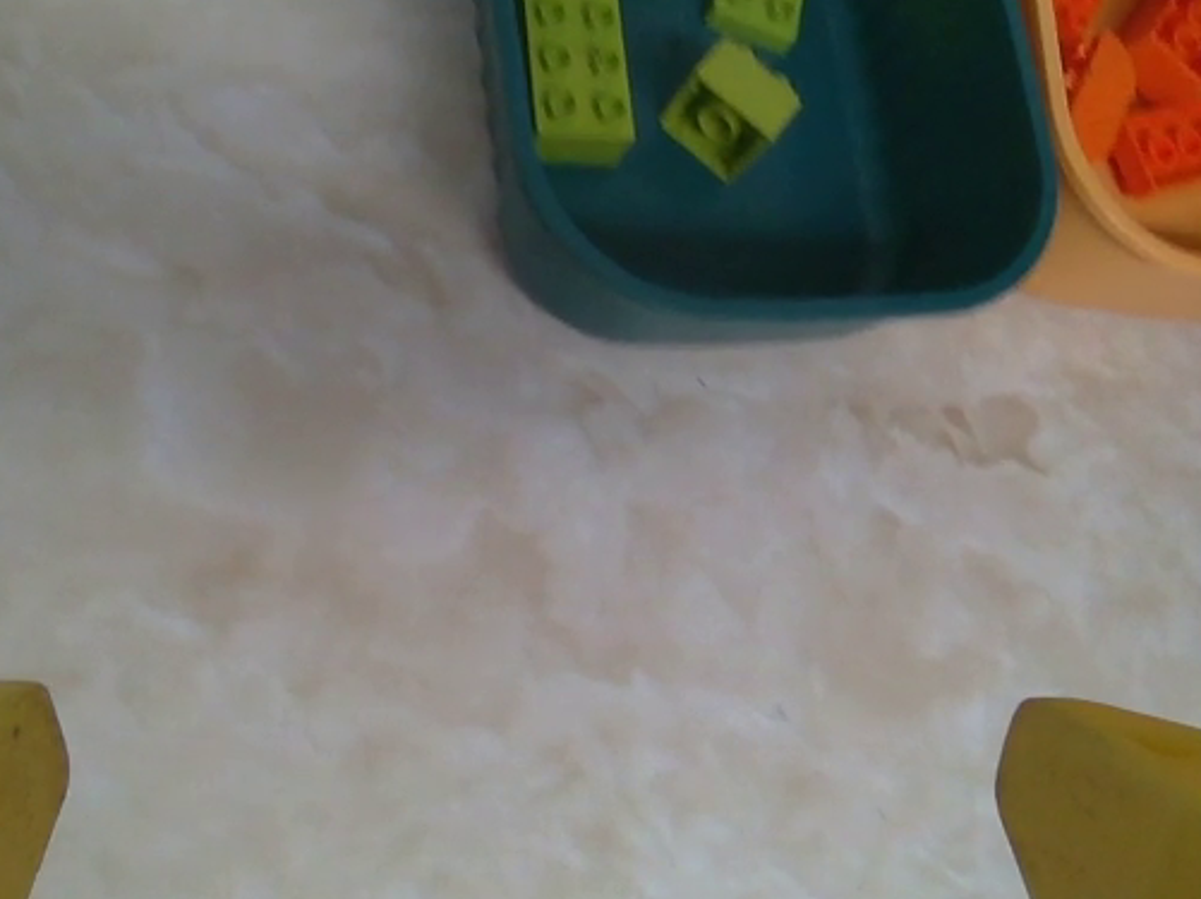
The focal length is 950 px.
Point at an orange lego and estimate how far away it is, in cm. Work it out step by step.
Location: (1168, 145)
Endpoints: (1173, 108), (1191, 178)
Span in pixels = √((1191 - 1173)² + (178 - 108)²) = 72 px
Physical span ≈ 2.9 cm
Distance from the camera = focal length × physical span / span in pixels = 950 × 2.9 / 72 = 38.3 cm
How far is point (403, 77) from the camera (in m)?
0.301
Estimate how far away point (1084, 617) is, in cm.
31.6
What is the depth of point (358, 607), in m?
0.258
